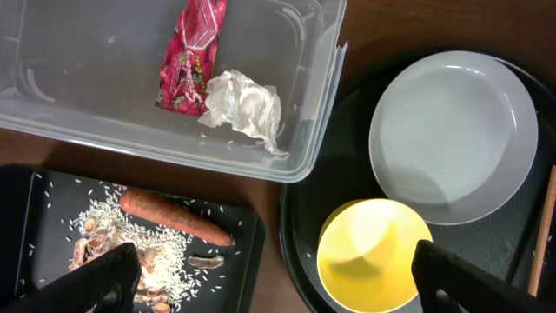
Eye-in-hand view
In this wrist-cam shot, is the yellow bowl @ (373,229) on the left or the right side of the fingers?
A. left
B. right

B

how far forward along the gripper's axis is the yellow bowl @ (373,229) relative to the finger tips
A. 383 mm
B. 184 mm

B

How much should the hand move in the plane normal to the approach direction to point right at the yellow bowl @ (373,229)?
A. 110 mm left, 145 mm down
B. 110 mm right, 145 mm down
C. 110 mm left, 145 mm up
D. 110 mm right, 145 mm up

B

